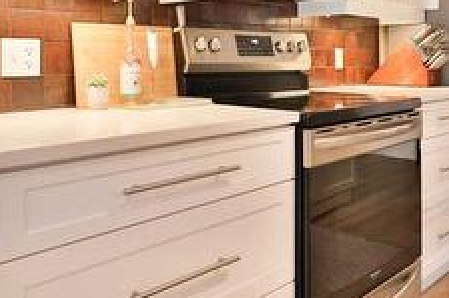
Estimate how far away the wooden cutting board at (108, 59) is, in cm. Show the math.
Opposite edges: (72, 64), (177, 64)
True size ~ 34.2 cm
Size in pixels = 177 - 72 = 105 px
Focal length ~ 540 px
Depth = focal length * true size / size in pixels = 540 * 34.2 / 105 = 175.9 cm
